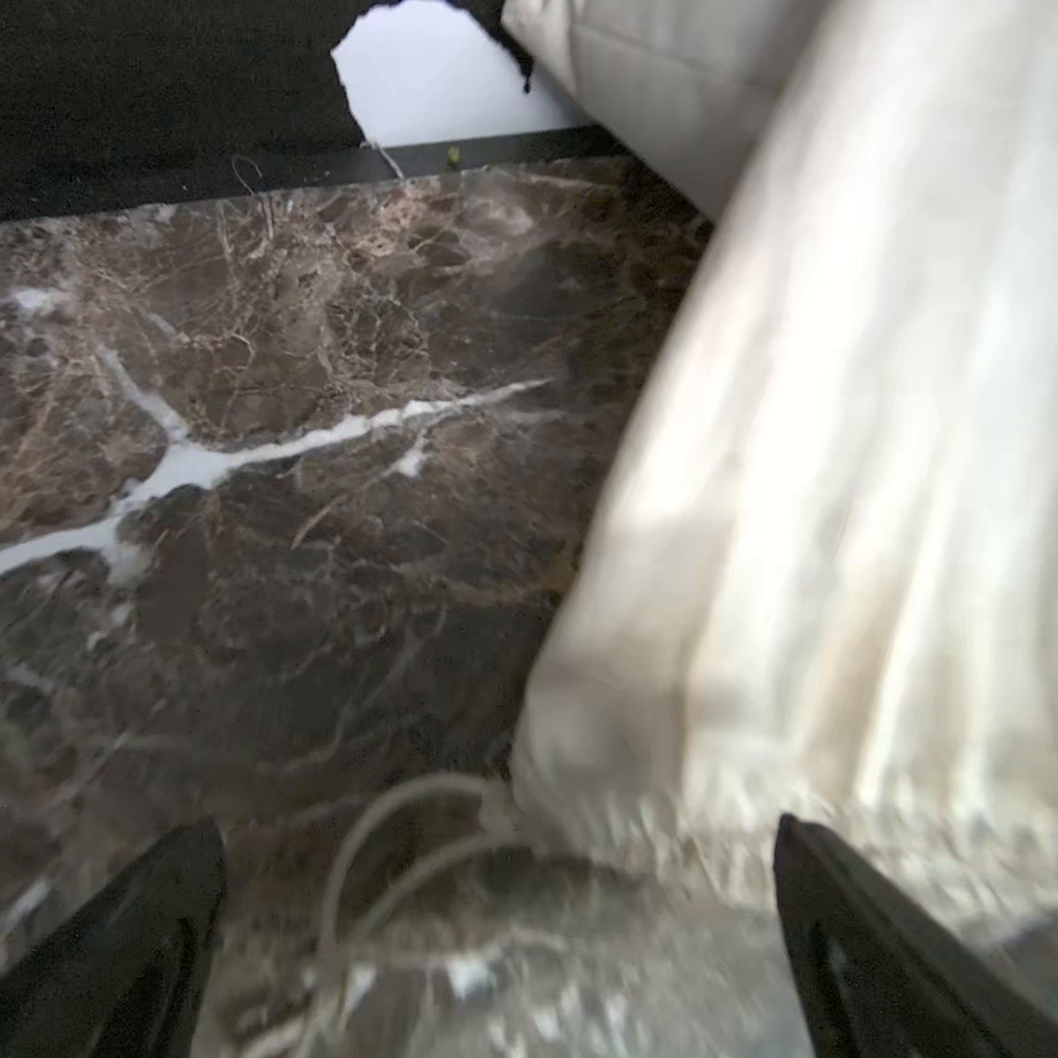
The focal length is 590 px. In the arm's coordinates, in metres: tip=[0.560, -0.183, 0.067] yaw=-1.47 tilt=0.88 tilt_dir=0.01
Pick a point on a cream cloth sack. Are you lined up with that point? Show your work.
Cream cloth sack: at (929, 607)
Spot straight below the gripper: (475, 830)
Offset right in the picture ≈ 0.085 m
Offset up in the picture ≈ 0.038 m
Picture right, in the arm's axes = (cos(yaw), sin(yaw)) = (cos(-1.47), sin(-1.47)) = (0.101, -0.995)
Picture up, in the arm's axes = (-sin(yaw), cos(yaw)) = (0.995, 0.101)
Move = offset right × picture right + offset up × picture up = 0.085 × (0.101, -0.995) + 0.038 × (0.995, 0.101) = (0.046, -0.081) m
Goal = tip + move = (0.560, -0.183) + (0.046, -0.081) = (0.606, -0.264) m
Distance to move = √(0.046² + (-0.081)²) = 0.093 m
Lined up (within 0.02 m)? 0.093 ≥ 0.02, so no
